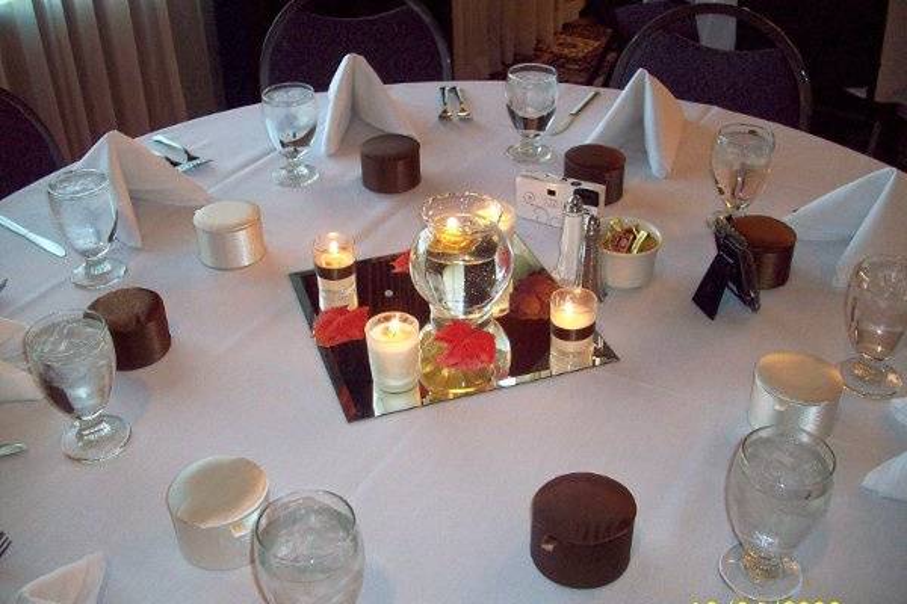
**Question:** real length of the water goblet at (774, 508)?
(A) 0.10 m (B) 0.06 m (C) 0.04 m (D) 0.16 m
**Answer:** (D)

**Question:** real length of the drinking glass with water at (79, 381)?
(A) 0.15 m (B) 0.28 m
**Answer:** (A)

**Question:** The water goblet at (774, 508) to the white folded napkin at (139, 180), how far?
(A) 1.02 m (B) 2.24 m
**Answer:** (A)

